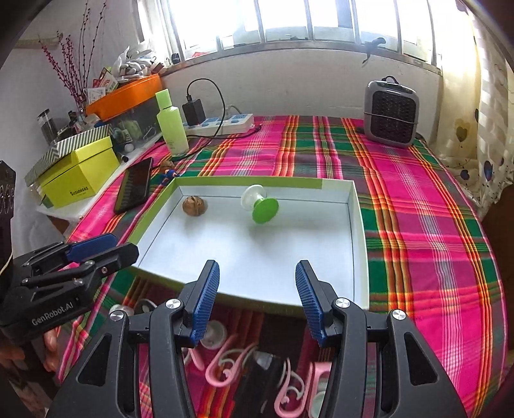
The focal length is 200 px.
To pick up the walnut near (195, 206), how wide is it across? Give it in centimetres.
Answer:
approximately 3.2 cm
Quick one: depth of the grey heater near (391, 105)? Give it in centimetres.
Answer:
approximately 26.5 cm
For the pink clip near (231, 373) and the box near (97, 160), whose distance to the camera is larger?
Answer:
the box
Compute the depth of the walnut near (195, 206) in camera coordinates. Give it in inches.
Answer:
approximately 9.5 in
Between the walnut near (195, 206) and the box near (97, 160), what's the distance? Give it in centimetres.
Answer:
approximately 38.4 cm
